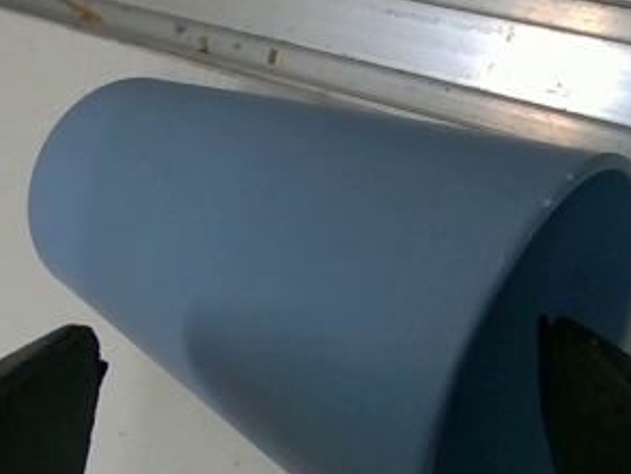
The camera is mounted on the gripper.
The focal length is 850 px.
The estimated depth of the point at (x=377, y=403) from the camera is 122 millimetres.
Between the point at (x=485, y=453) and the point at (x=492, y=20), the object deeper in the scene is the point at (x=492, y=20).
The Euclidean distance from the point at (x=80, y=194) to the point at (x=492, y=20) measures 111 millimetres.
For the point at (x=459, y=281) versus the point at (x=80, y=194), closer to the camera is the point at (x=459, y=281).
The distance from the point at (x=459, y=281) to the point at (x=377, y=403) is 21 millimetres.
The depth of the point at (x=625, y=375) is 111 millimetres.
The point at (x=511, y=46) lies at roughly 214 millimetres from the camera.
